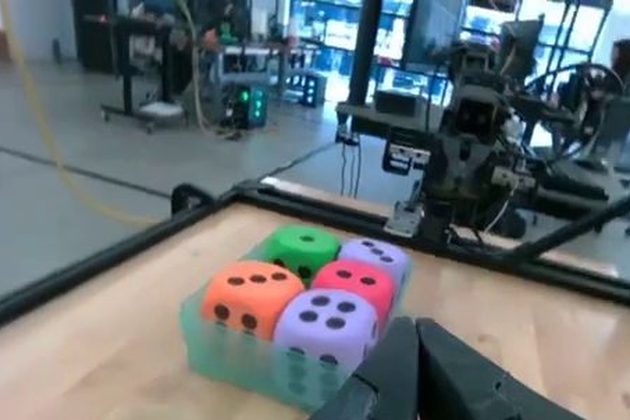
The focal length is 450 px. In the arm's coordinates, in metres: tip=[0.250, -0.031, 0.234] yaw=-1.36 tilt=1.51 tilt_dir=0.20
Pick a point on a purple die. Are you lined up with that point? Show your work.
Purple die: pixel (328, 320)
Going straight down, the gripper lands: below the image
Gap right in the image ≈ -0.015 m
Gap up in the image ≈ 0.242 m
Image right, in the arm's axes = (cos(yaw), sin(yaw)) = (cos(-1.36), sin(-1.36)) = (0.209, -0.978)
Image up, in the arm's axes = (-sin(yaw), cos(yaw)) = (0.978, 0.209)
Move = gap right × image right + gap up × image up = -0.015 × (0.209, -0.978) + 0.242 × (0.978, 0.209) = (0.234, 0.065) m
Goal = tip + move = (0.250, -0.031) + (0.234, 0.065) = (0.484, 0.034) m
Length of the move = √(0.234² + 0.065²) = 0.243 m
Lined up (within 0.02 m)? 0.243 ≥ 0.02, so no
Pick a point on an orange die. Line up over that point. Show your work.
Orange die: pixel (255, 295)
Going straight down, the gripper lands: below the image
Gap right in the image ≈ -0.085 m
Gap up in the image ≈ 0.272 m
Image right, in the arm's axes = (cos(yaw), sin(yaw)) = (cos(-1.36), sin(-1.36)) = (0.209, -0.978)
Image up, in the arm's axes = (-sin(yaw), cos(yaw)) = (0.978, 0.209)
Move = gap right × image right + gap up × image up = -0.085 × (0.209, -0.978) + 0.272 × (0.978, 0.209) = (0.248, 0.140) m
Goal = tip + move = (0.250, -0.031) + (0.248, 0.140) = (0.498, 0.109) m
Length of the move = √(0.248² + 0.140²) = 0.285 m
Already lined up (within 0.02 m)? 0.285 ≥ 0.02, so no
